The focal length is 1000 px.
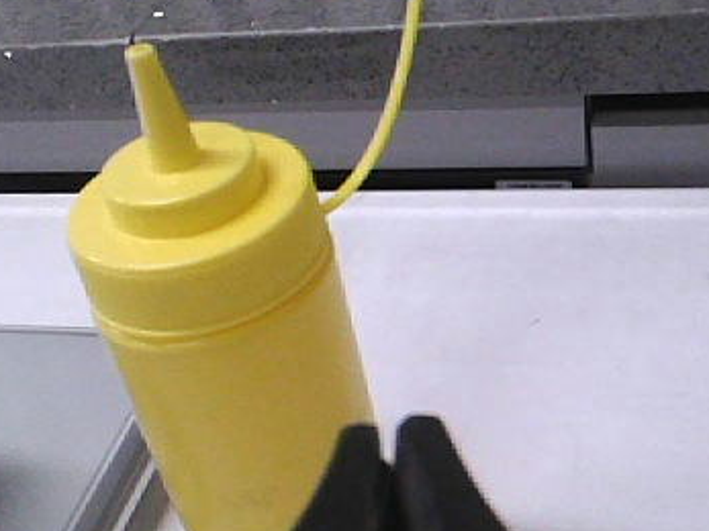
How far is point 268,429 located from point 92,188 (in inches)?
3.04

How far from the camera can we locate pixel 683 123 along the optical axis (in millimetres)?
480

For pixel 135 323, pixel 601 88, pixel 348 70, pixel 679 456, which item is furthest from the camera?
pixel 348 70

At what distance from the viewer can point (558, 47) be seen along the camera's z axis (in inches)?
17.70

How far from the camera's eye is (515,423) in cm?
38.9

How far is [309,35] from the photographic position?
481 mm

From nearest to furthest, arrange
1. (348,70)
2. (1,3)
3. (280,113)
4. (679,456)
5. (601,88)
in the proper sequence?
(679,456)
(601,88)
(348,70)
(280,113)
(1,3)

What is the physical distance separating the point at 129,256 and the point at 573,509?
0.194 meters

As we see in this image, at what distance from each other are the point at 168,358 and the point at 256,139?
0.207ft

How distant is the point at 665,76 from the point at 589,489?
19.5 cm

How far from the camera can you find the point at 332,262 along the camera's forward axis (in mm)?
268

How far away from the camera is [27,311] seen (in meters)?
0.508

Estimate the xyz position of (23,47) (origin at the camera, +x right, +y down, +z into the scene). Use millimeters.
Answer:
(-172, -113, 528)

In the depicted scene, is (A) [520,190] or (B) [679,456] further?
(A) [520,190]

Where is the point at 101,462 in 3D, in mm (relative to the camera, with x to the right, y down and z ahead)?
(-89, 69, 364)

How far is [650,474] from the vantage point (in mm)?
358

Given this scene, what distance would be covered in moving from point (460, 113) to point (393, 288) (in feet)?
0.334

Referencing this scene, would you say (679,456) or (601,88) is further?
(601,88)

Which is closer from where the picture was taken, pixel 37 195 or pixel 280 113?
pixel 280 113

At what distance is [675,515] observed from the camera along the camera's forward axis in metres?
0.343

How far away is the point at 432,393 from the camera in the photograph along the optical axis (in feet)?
1.345

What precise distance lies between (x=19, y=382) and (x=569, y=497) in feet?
0.709

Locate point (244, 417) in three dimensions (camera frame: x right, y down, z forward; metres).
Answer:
(-0.028, 0.039, 0.259)
